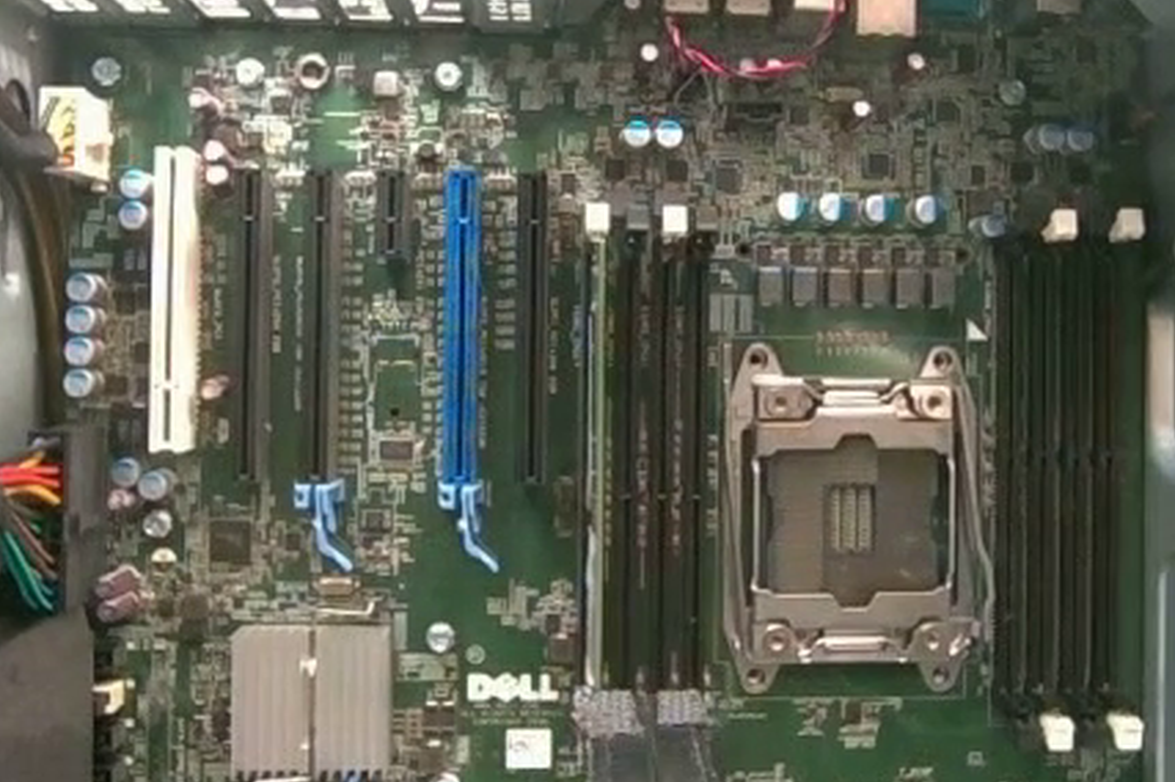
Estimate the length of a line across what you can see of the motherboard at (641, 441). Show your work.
True size ≈ 30.5 cm
Edges: (114, 446), (1138, 437)
Size in pixels = sqrt((1138 - 114)^2 + (446 - 437)^2) = 1024 px
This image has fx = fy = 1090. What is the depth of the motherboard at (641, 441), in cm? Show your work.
Distance = focal length * true size / size in pixels = 1090 * 30.5 / 1024 = 32.5 cm
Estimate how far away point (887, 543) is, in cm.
32.2
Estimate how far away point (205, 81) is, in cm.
31.9
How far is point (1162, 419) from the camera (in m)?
0.33
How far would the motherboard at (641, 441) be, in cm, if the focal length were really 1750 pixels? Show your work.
Distance = focal length * true size / size in pixels = 1750 * 30.5 / 1024 = 52.1 cm
